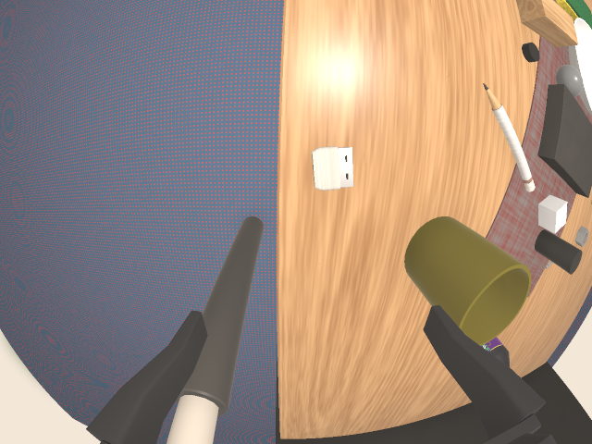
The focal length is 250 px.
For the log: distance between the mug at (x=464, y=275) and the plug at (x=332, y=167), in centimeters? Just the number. 12.7
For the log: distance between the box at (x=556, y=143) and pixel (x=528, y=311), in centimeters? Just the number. 30.9
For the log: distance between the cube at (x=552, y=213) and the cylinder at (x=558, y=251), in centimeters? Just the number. 5.3
